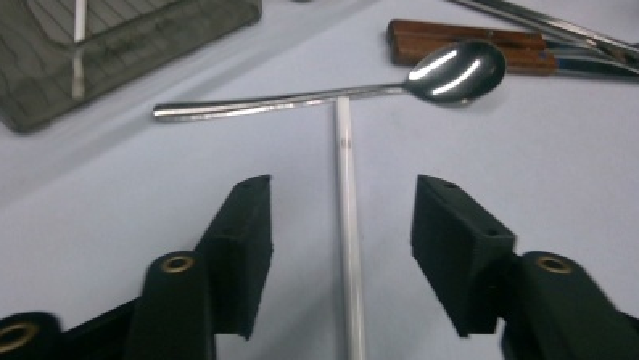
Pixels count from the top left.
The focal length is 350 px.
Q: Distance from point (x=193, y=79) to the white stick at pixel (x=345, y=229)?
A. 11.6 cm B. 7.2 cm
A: A. 11.6 cm
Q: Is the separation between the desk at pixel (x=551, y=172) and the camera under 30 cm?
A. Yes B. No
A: A. Yes
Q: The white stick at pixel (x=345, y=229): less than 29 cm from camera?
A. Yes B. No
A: A. Yes
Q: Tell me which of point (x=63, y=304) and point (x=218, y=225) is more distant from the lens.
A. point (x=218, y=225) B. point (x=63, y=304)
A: B. point (x=63, y=304)
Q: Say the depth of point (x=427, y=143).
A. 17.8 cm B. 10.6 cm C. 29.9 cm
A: A. 17.8 cm
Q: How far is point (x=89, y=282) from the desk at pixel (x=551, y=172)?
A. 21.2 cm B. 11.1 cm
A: A. 21.2 cm
